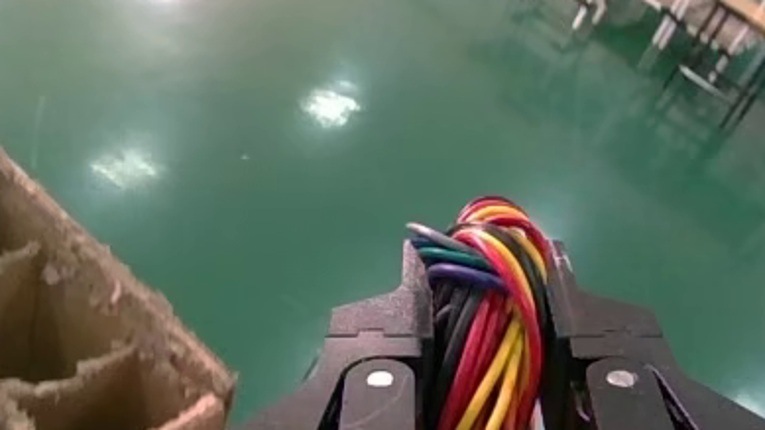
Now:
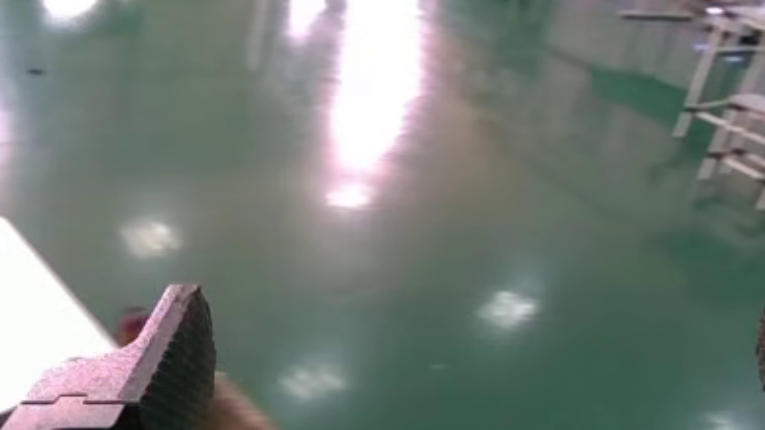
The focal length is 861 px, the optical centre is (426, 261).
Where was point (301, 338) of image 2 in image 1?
[106, 121]
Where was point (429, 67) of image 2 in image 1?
out of view
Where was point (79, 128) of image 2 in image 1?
out of view
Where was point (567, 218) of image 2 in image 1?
[388, 19]
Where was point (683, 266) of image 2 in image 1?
[495, 76]
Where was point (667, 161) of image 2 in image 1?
out of view
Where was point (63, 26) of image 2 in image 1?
out of view
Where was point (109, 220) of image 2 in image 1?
out of view
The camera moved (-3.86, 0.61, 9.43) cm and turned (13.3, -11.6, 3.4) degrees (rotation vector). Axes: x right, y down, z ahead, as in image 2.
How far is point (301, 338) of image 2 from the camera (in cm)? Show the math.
Same point in image 1: (106, 121)
Lens distortion: small
With the camera's turn undone = (106, 121) rotated by (-13.3, 11.6, -3.4) degrees = (294, 338)
Disparity in x = 294 - 301 = -7 px, too small to triangulate
Estimated depth ~ 236.1 cm
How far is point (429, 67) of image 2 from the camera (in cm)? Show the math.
Same point in image 1: out of view, so can't triangulate
Estimated depth ~ 479.6 cm
